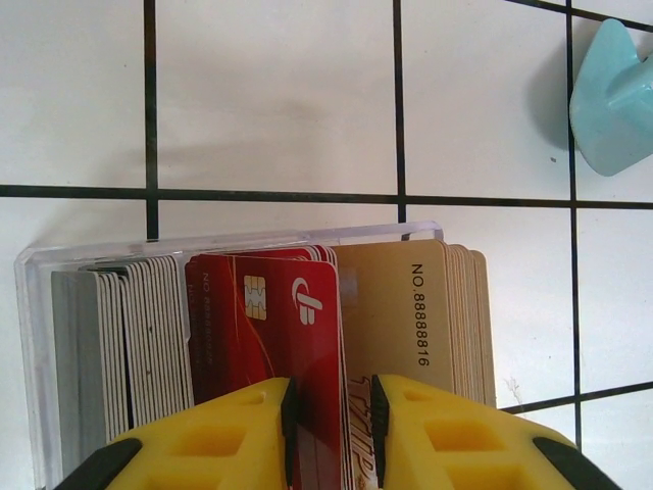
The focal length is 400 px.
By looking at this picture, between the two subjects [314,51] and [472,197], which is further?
[472,197]

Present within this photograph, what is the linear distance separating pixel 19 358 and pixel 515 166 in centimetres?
21.6

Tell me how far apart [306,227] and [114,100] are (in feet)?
0.268

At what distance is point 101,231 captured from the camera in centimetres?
13.8

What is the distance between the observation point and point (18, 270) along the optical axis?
0.427 feet

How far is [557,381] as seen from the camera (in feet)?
0.663

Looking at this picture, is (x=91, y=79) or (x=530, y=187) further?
(x=530, y=187)

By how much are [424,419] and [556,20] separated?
0.729 feet

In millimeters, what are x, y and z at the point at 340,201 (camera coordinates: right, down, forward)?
(6, -20, 166)

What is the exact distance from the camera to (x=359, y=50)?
0.169 meters

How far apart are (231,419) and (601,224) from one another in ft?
0.723

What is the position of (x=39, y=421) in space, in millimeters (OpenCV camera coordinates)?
(-94, 57, 131)

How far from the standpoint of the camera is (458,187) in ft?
0.604

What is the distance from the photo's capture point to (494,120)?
0.191 m

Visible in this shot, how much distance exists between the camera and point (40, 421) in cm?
13.2

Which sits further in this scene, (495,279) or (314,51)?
(495,279)

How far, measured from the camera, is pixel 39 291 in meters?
0.132

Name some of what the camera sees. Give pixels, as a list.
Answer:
- clear plastic box [34, 338]
- thin red plastic credit card [268, 338]
